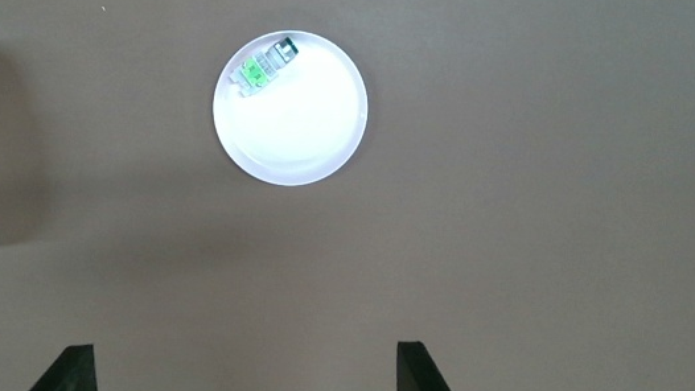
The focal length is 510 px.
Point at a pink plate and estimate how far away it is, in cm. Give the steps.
Position in the image: (291, 120)
Opposite edges: (213, 108), (367, 108)
Apparent size = 367 − 213 = 154 px
Physical size ≈ 18.6 cm
Depth = focal length × physical size ÷ apparent size = 510 × 18.6 ÷ 154 = 61.6 cm
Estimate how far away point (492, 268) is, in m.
0.656
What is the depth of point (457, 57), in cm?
61.6
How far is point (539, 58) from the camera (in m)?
0.614
